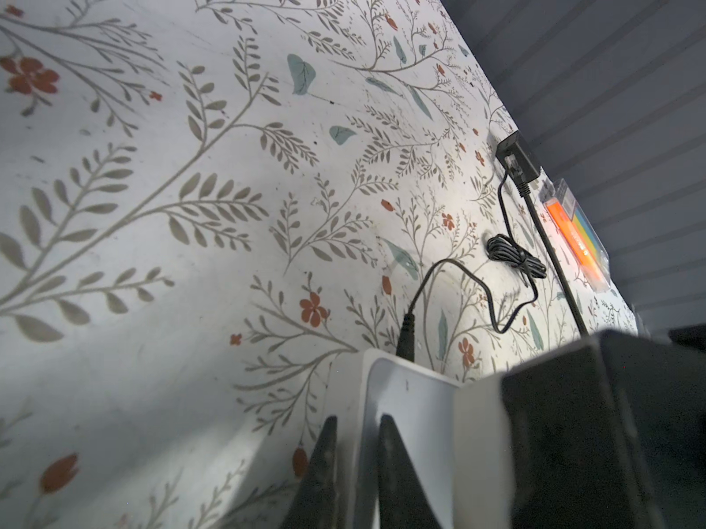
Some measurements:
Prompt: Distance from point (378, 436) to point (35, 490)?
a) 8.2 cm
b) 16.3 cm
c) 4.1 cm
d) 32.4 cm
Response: a

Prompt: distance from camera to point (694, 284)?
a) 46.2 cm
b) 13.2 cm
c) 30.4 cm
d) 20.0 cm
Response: a

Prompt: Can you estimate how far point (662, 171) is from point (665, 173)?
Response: 0.5 cm

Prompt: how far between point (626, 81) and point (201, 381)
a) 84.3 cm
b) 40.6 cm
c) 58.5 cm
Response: c

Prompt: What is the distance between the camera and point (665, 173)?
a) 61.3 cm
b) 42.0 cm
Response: b

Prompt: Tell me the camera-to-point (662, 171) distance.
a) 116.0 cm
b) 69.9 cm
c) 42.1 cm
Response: c

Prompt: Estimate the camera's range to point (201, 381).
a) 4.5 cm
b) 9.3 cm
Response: b

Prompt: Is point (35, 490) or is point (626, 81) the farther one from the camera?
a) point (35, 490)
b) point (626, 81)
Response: b

